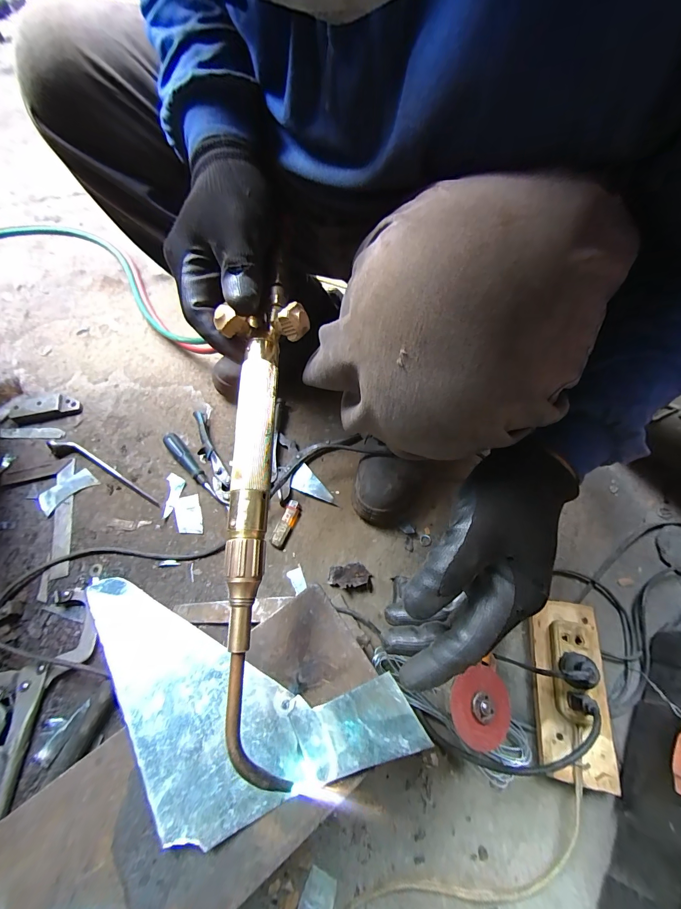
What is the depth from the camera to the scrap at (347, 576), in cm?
51.8
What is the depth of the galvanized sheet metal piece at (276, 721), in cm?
22.9
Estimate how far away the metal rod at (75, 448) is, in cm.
58.8
